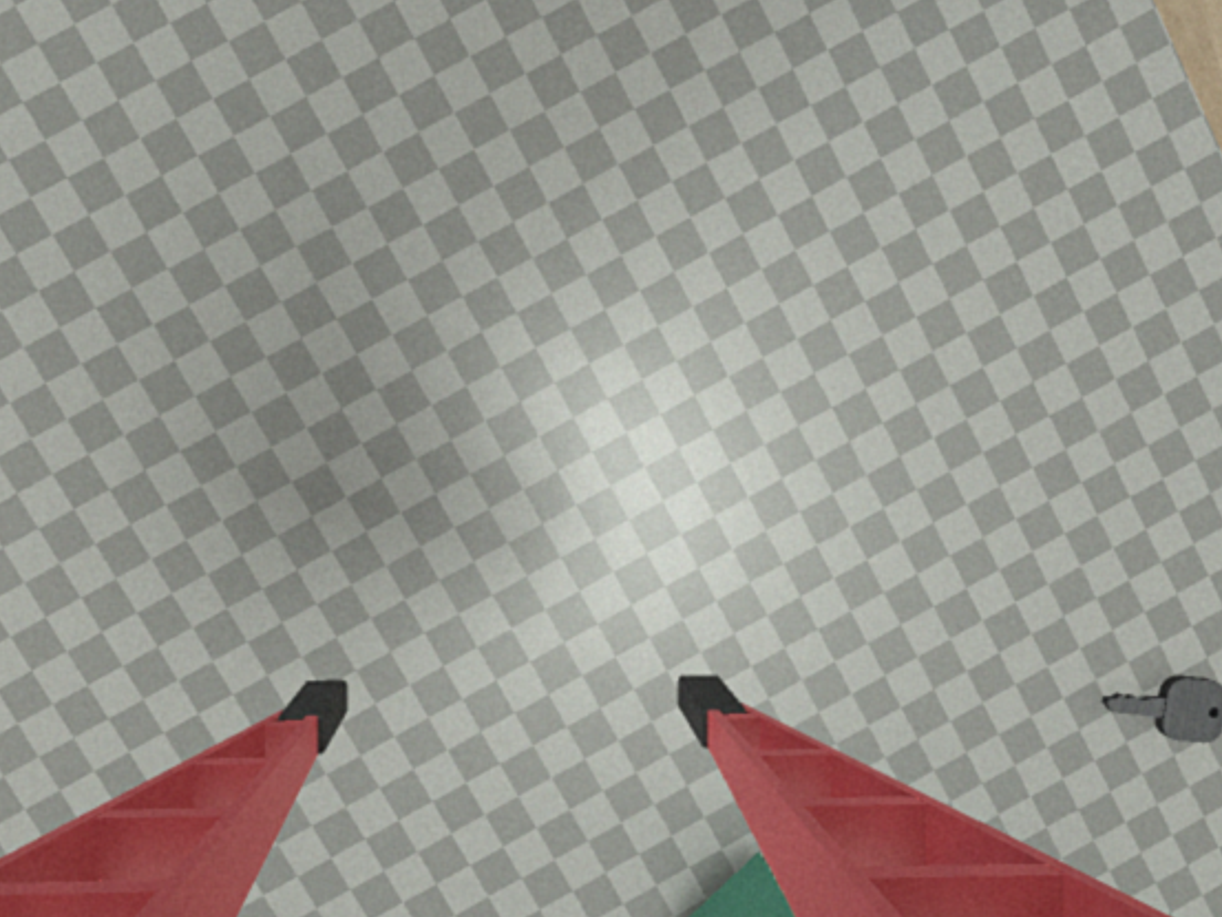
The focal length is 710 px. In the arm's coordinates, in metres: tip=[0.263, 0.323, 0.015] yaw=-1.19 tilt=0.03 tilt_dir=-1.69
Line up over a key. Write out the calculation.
Key: pixel (1178, 708)
Where the gripper would land: (504, 579)
Gap right in the image ≈ 0.240 m
Gap up in the image ≈ -0.050 m
Image right, in the arm's axes = (cos(yaw), sin(yaw)) = (cos(-1.19), sin(-1.19)) = (0.372, -0.928)
Image up, in the arm's axes = (-sin(yaw), cos(yaw)) = (0.928, 0.372)
Move = gap right × image right + gap up × image up = 0.240 × (0.372, -0.928) + (-0.050) × (0.928, 0.372) = (0.043, -0.241) m
Goal = tip + move = (0.263, 0.323) + (0.043, -0.241) = (0.306, 0.082) m
Distance to move = √(0.043² + (-0.241)²) = 0.245 m
Already lined up (within 0.02 m)? 0.245 ≥ 0.02, so no
